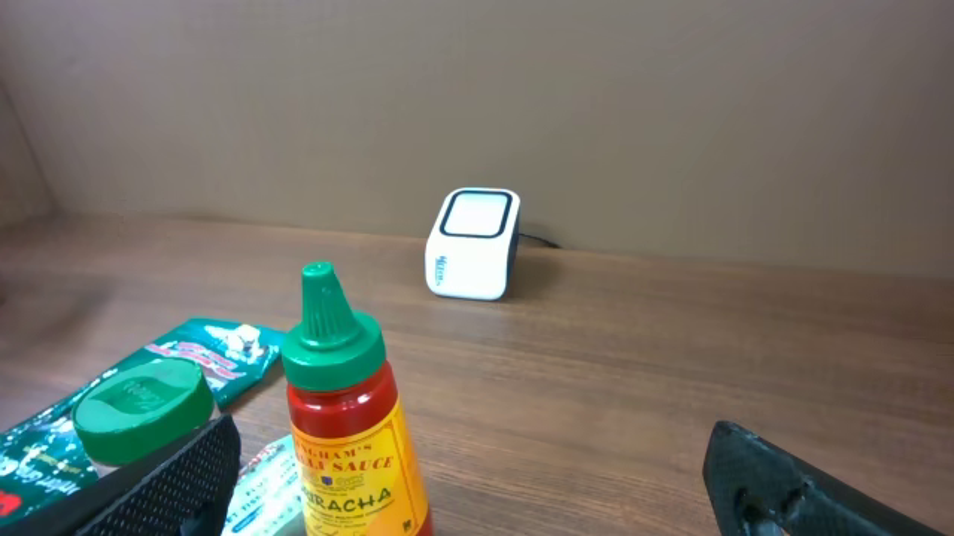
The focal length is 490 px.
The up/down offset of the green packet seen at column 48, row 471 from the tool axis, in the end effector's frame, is 7.1in down.
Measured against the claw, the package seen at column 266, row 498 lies left.
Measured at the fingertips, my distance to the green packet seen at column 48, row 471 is 14.4in.
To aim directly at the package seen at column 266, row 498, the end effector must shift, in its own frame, down.
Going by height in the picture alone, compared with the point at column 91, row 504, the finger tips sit higher.
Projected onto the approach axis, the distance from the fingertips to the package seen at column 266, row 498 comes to 4.4in.
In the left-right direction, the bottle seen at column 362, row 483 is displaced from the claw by 1.8in to the left.
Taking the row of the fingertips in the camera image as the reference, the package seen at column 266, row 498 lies below it.
